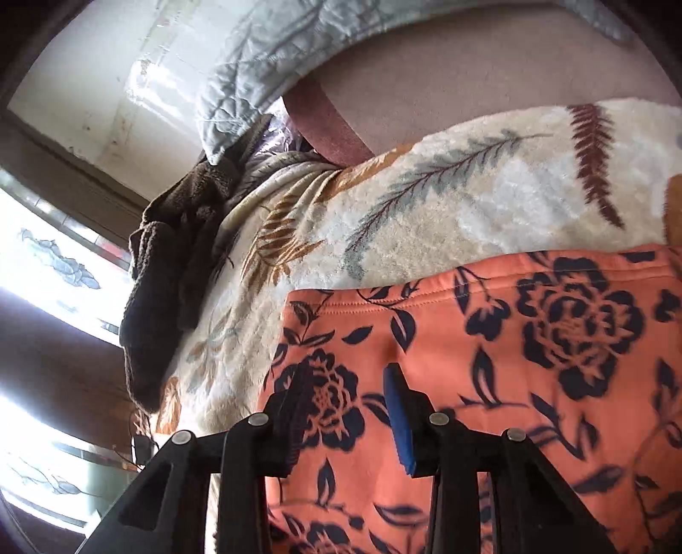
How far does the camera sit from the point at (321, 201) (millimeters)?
The depth is 318 millimeters.
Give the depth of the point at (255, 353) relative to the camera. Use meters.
0.27 meters.
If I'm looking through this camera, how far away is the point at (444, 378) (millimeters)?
Roughly 131 millimeters from the viewpoint.
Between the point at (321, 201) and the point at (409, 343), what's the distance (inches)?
It comes to 9 inches.
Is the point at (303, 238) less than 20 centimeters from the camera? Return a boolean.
False
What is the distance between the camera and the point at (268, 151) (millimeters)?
It's 403 millimeters away.
